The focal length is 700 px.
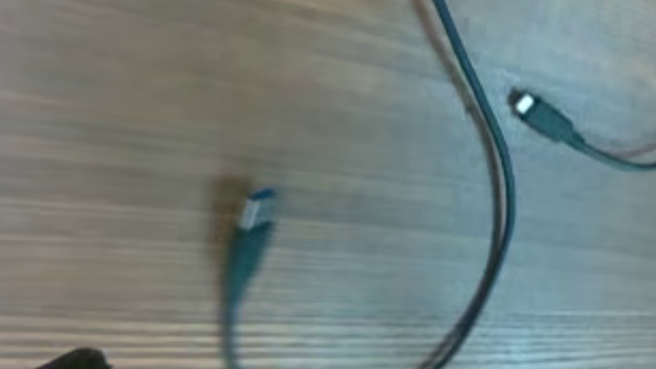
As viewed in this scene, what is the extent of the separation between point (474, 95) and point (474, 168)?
3.4 centimetres

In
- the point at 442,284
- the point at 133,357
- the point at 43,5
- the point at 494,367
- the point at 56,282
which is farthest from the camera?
the point at 494,367

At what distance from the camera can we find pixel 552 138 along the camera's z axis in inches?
11.71

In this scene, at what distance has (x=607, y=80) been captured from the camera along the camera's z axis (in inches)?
11.69

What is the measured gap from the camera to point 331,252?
286mm

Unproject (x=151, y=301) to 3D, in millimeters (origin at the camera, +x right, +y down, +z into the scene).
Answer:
(-62, 42, 269)

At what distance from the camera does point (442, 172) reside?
288mm

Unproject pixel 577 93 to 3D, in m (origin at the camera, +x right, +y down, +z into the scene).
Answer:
(0.111, -0.040, 0.295)

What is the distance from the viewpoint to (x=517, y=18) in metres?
0.269

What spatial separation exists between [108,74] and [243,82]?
42 millimetres

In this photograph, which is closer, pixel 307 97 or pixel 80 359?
pixel 80 359

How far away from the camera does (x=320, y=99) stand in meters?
0.257

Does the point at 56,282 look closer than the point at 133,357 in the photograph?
Yes

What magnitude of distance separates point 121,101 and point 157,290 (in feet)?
0.236

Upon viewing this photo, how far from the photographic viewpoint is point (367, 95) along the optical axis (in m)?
0.263

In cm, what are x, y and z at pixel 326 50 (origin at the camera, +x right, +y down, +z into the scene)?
(0.0, -4.8, 25.0)

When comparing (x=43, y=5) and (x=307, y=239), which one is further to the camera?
(x=307, y=239)

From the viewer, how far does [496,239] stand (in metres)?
0.313

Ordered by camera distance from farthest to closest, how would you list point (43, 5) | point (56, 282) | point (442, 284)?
point (442, 284) → point (56, 282) → point (43, 5)

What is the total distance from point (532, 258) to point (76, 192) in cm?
19.9

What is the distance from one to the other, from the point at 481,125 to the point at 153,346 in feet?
0.501

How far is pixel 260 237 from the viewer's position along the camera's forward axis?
10.69 inches

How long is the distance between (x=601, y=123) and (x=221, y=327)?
0.186 metres
